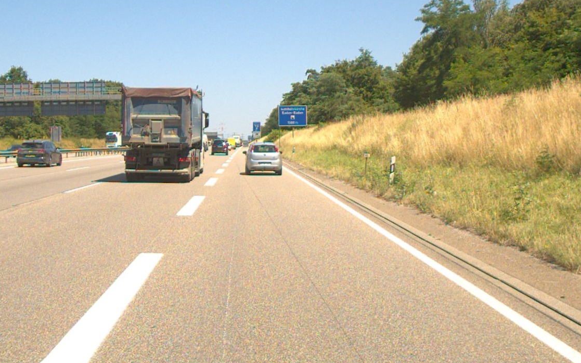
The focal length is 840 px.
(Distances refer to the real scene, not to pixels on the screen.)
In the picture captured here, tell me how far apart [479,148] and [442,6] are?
54.5 meters

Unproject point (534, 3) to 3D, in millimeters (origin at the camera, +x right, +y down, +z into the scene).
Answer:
(21673, -15141, 75697)

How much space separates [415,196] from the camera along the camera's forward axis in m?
20.5

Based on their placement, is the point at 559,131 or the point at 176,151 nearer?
the point at 559,131

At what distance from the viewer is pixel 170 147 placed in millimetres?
30608

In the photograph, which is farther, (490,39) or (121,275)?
(490,39)

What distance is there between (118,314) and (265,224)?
25.9ft

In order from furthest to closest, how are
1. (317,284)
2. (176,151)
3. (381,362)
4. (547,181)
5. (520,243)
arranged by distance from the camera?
(176,151), (547,181), (520,243), (317,284), (381,362)

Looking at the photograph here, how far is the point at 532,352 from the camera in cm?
639

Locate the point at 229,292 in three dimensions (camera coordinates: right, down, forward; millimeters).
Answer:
(-632, 1079, 8622)

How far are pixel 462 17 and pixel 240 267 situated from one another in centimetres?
6283

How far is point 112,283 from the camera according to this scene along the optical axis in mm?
8989

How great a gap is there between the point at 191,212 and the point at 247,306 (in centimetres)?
985

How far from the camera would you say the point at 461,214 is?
52.4 feet

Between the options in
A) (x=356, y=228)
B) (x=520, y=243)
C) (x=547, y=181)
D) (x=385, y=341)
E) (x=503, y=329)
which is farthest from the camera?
(x=547, y=181)

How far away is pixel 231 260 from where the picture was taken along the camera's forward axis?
10.9m

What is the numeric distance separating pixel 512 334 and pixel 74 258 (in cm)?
600

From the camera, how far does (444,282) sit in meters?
9.39

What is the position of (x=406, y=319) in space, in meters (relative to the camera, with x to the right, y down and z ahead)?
(1.01, 1.14, 7.48)

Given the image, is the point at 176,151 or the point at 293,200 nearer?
the point at 293,200

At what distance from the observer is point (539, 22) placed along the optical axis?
65520 millimetres

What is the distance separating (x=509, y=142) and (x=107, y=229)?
32.9 feet

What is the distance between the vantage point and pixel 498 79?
63509mm
